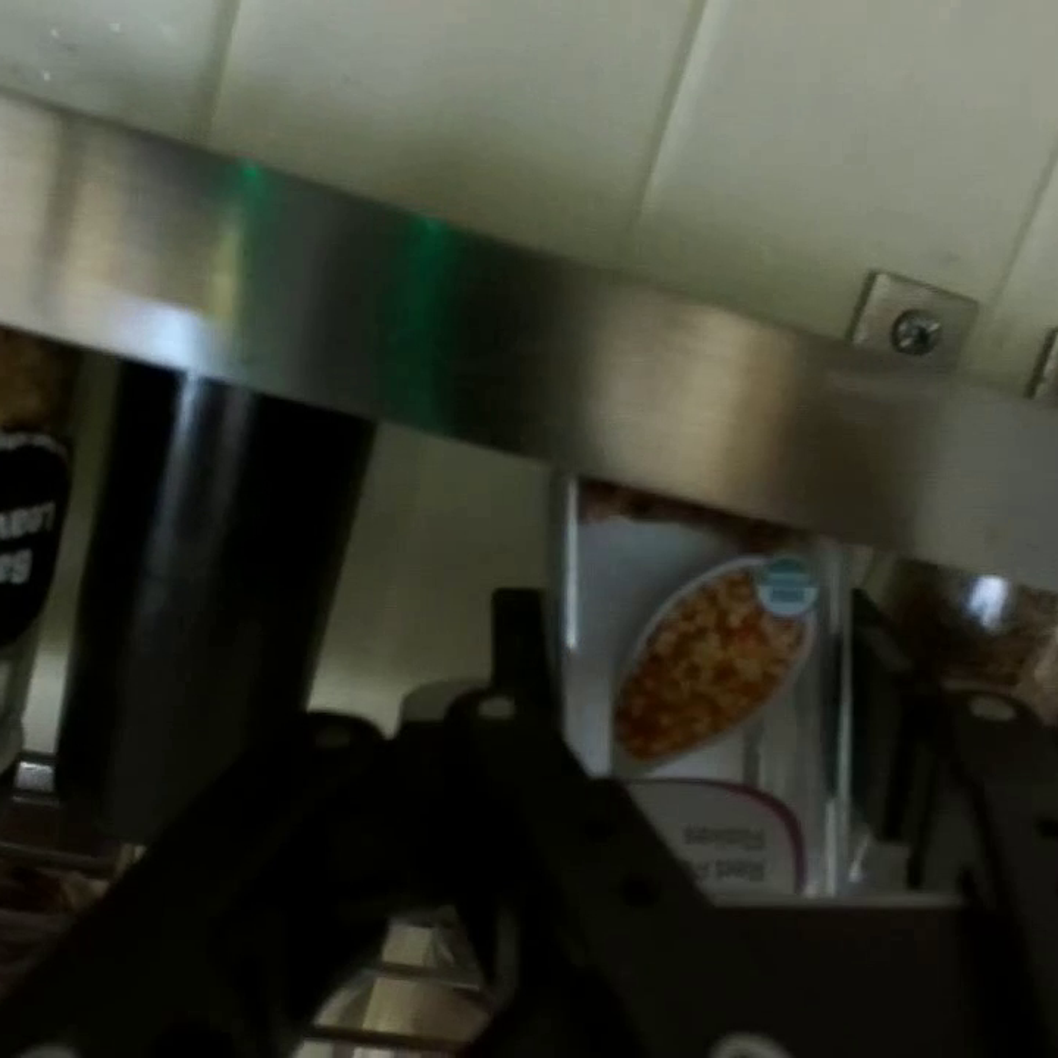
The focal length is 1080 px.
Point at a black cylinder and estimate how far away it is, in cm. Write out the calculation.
Location: (235, 465)
Opposite edges: (83, 588), (318, 647)
Size in pixels = √((318 - 83)² + (647 - 588)²) = 242 px
Physical size ≈ 3.6 cm
Distance = focal length × physical size / size in pixels = 1080 × 3.6 / 242 = 16.1 cm
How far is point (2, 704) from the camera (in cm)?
14.9
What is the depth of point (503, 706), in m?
0.125
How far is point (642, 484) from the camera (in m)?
0.137
